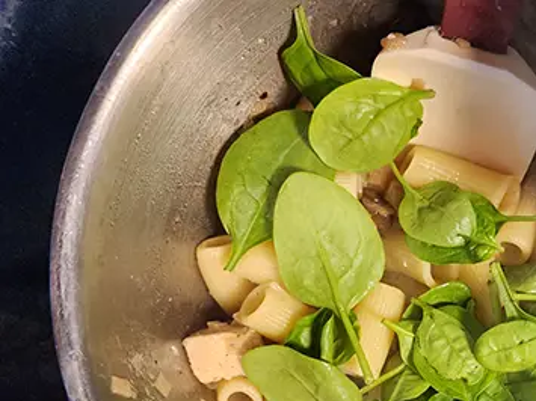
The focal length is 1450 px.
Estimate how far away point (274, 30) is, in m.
0.416
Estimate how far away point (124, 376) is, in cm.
40.0
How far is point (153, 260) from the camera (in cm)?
41.5
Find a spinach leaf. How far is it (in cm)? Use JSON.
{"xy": [326, 249], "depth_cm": 40.8}
